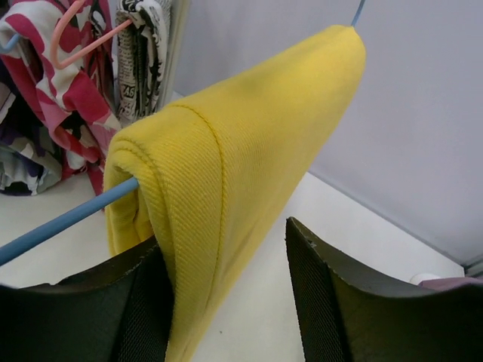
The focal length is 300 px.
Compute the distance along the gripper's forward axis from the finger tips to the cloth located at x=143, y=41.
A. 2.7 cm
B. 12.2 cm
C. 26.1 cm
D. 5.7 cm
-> C
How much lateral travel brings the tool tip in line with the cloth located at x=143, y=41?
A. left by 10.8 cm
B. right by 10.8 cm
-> A
